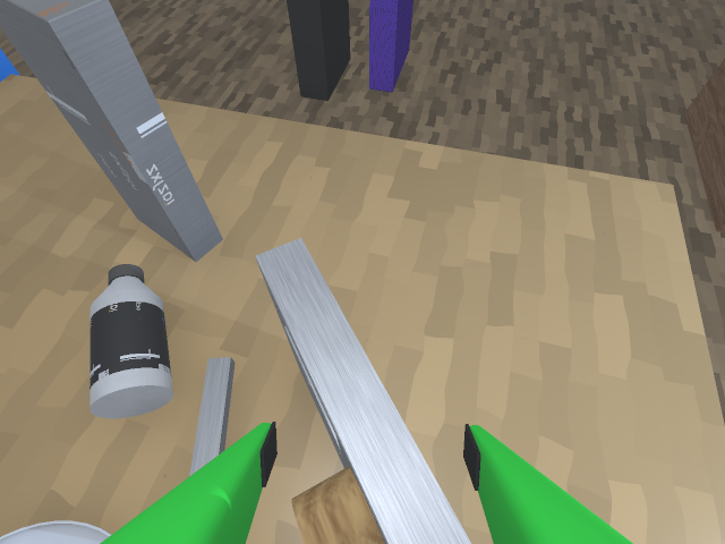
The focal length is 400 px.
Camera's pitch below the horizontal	56 degrees
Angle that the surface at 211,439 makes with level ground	0 degrees
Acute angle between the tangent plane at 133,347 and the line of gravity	63 degrees
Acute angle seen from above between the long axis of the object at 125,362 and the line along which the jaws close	69 degrees
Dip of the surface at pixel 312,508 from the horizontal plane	31 degrees
